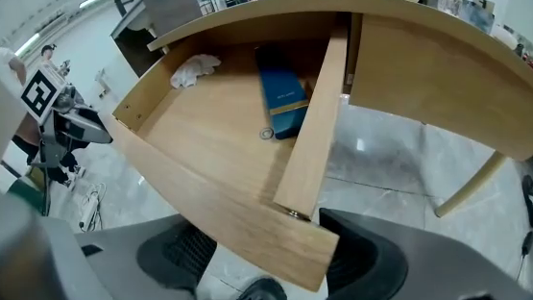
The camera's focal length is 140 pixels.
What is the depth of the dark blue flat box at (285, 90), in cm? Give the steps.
Actual size ≈ 4.5 cm
Edge pixels: (263, 95), (303, 87)
Size in the image = √((303 - 263)² + (95 - 87)²) = 41 px
Depth = focal length × actual size / size in the image = 140 × 4.5 / 41 = 15.4 cm
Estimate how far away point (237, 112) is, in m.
0.182
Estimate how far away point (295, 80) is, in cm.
16.0
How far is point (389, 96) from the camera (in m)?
0.133
